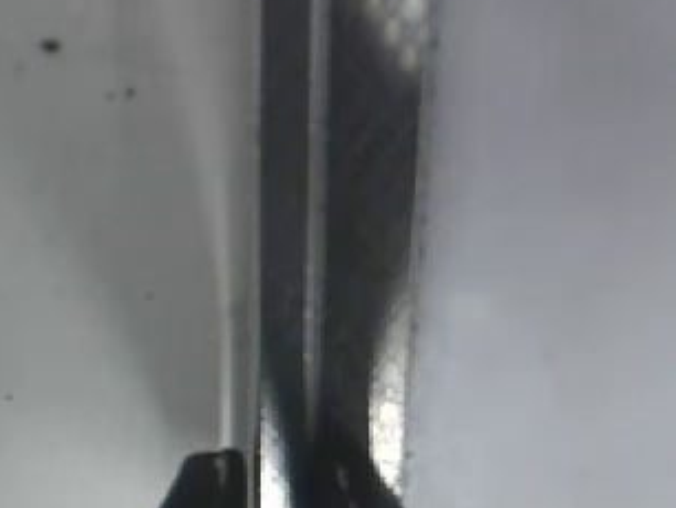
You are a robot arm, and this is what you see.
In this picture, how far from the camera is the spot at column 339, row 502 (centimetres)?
10.3

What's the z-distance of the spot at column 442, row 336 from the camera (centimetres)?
11.6

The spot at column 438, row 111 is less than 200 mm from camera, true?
yes

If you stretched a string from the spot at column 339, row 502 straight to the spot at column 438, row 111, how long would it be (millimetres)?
39

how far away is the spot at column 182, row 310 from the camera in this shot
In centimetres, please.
11.1

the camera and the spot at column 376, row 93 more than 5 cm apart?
yes

